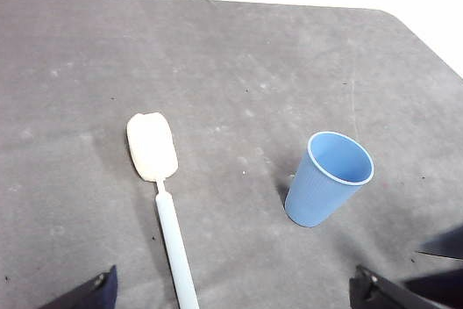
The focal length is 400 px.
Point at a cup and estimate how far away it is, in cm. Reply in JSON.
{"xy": [327, 178], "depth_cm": 43.2}
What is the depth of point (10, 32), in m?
0.598
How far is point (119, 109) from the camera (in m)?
0.565
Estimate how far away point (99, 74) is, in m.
0.598
